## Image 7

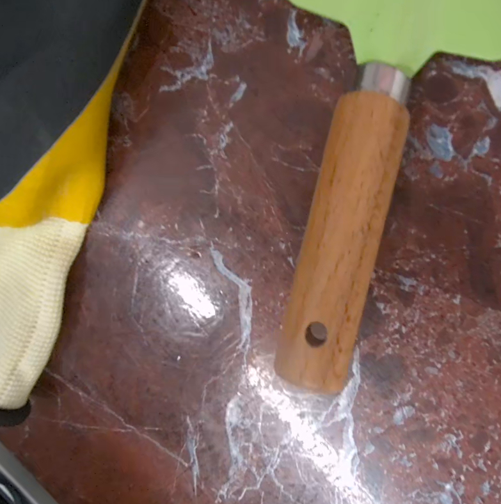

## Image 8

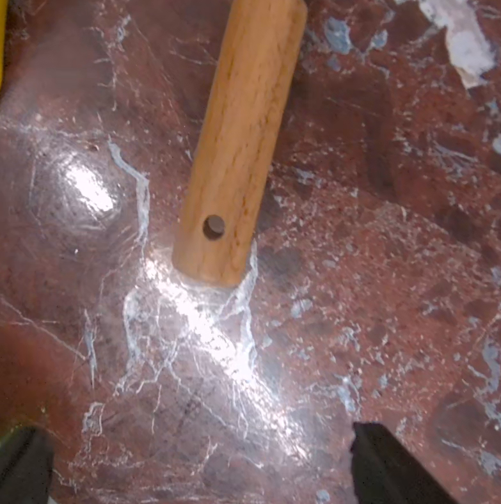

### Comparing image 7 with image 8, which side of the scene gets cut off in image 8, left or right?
Left

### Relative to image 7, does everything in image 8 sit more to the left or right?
Left

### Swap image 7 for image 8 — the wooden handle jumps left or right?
Left

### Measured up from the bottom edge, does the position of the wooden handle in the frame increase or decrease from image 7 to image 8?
Increase

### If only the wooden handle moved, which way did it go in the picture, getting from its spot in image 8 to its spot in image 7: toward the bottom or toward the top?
Toward the bottom

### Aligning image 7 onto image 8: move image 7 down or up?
Up

